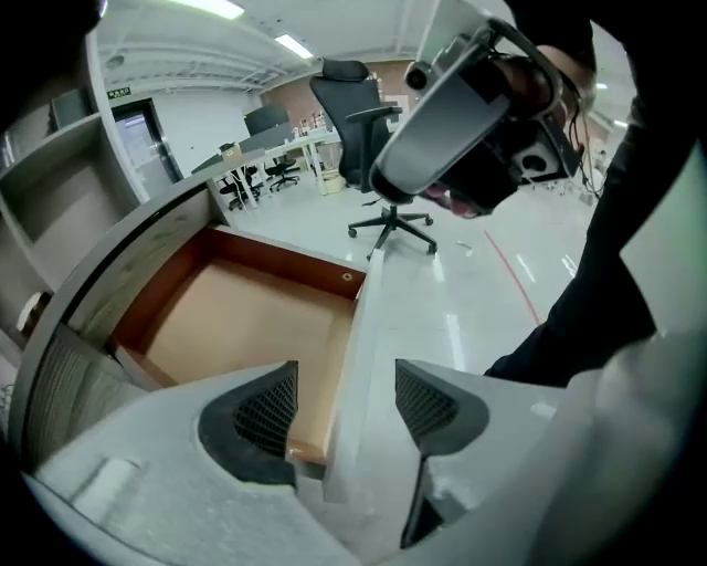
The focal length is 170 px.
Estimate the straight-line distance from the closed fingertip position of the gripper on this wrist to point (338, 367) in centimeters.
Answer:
7.4

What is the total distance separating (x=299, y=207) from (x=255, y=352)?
207.7cm

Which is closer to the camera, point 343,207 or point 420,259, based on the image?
point 420,259

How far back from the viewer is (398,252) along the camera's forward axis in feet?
3.53

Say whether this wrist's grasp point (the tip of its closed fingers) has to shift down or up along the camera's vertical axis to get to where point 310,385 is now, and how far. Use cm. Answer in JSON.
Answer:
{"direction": "down", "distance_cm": 5.4}

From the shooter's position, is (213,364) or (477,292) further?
(477,292)

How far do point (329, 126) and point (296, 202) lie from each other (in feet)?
3.36

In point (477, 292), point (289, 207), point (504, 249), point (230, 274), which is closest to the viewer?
point (230, 274)

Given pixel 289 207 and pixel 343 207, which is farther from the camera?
pixel 289 207

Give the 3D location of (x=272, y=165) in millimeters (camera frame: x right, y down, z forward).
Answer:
(-1358, -1998, 2386)

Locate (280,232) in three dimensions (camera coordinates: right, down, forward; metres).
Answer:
(-0.710, -0.481, 1.561)

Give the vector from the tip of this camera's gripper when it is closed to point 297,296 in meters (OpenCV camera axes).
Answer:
(-0.077, -0.032, 0.101)

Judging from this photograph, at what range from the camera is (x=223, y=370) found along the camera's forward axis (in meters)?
0.14

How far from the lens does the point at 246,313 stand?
182mm

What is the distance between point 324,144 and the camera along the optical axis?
1.69 m

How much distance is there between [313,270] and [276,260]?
0.05 meters

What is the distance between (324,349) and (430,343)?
0.67 meters

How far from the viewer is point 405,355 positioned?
0.67 metres

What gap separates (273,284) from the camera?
0.21 meters

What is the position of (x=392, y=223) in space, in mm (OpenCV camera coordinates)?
(276, -377, 1054)

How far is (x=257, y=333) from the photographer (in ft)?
0.56

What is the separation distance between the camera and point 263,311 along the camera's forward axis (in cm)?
18.9

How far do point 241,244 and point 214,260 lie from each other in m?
0.07

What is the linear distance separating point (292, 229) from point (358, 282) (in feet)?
5.11

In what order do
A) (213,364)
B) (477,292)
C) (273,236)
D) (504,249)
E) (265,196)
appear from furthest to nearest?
(265,196) → (273,236) → (504,249) → (477,292) → (213,364)

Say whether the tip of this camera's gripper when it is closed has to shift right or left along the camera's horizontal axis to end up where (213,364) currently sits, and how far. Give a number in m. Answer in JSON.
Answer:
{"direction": "left", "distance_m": 0.156}

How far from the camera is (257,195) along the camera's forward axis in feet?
9.00
